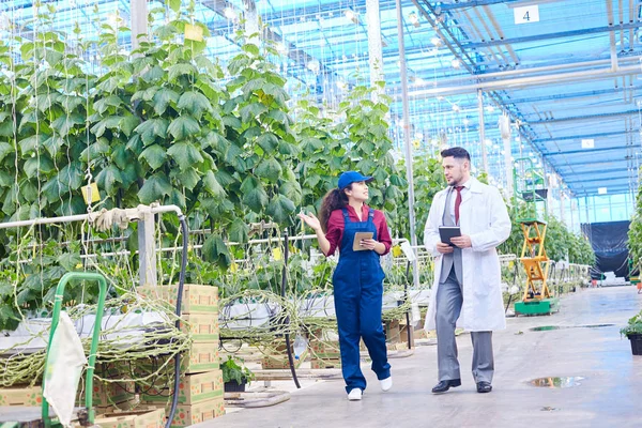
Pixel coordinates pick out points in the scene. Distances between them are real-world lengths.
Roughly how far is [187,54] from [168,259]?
5.07 feet

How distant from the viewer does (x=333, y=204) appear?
5121 mm

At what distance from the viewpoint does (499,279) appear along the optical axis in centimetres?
491

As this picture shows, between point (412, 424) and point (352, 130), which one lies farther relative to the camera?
point (352, 130)

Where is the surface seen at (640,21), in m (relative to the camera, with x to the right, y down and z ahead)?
(6.23, -3.75, 16.34)

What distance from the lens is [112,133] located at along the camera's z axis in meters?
4.83

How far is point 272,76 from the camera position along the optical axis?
5613mm

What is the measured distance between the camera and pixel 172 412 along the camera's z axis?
12.9 ft

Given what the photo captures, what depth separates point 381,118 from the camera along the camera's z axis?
8.01 m

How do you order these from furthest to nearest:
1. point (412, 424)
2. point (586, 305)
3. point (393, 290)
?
point (586, 305) > point (393, 290) > point (412, 424)

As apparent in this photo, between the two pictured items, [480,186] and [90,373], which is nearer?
[90,373]

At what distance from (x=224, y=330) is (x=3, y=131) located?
6.00 feet

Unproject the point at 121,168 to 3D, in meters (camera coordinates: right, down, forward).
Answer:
(-1.13, -0.26, 4.73)

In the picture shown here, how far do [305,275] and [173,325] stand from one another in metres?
3.17

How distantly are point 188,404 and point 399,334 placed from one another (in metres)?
4.85

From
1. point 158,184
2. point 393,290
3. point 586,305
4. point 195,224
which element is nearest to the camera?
point 158,184

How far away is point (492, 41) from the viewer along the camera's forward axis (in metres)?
17.2

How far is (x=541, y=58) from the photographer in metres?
19.3

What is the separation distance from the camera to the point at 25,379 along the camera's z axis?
13.3 ft

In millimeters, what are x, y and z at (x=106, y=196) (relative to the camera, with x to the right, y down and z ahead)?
(-1225, -101, 4781)

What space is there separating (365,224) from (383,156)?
2881 millimetres

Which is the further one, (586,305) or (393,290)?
(586,305)

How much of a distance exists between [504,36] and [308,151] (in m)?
10.8
